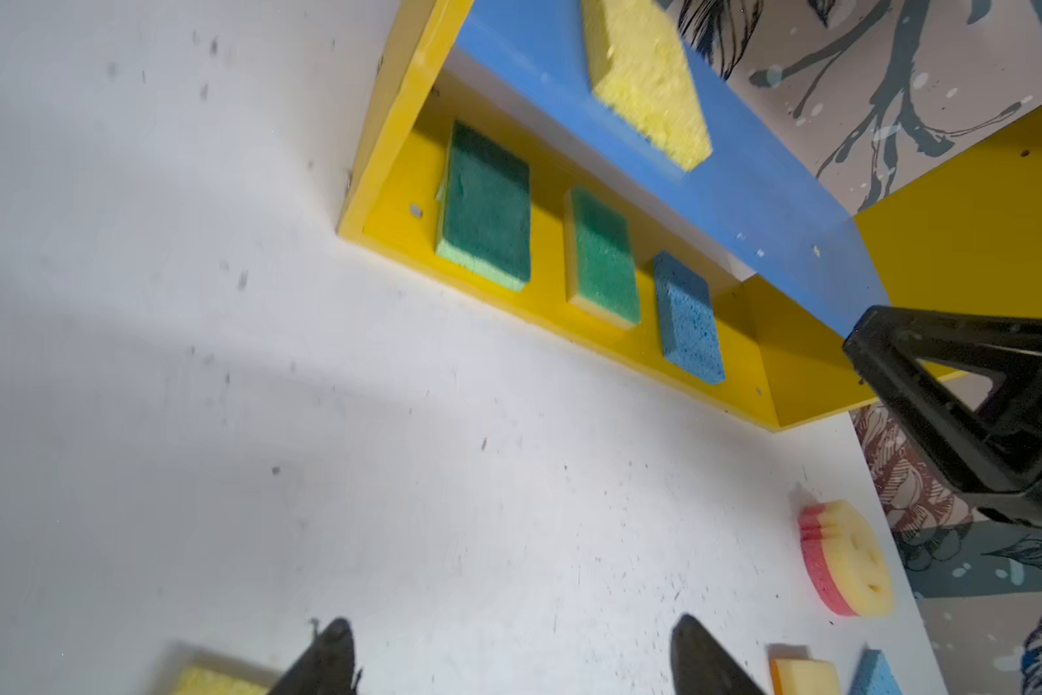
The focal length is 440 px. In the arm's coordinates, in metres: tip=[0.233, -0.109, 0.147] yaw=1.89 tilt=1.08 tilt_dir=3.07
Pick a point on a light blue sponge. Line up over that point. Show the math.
Light blue sponge: at (690, 319)
Where the gripper would land: (328, 632)
Offset right in the picture ≈ 0.294 m
Offset up in the picture ≈ 0.256 m
Picture right, in the arm's axes = (cos(yaw), sin(yaw)) = (cos(1.89), sin(1.89)) = (-0.314, 0.949)
Picture up, in the arm's axes = (-sin(yaw), cos(yaw)) = (-0.949, -0.314)
Move = offset right * picture right + offset up * picture up = 0.294 * (-0.314, 0.949) + 0.256 * (-0.949, -0.314) = (-0.335, 0.199) m
New position = tip + move = (0.233, -0.109) + (-0.335, 0.199) = (-0.102, 0.090) m
Distance to move = sqrt((-0.335)^2 + 0.199^2) = 0.390 m
Lined up already (within 0.02 m)? 0.390 >= 0.02, so no
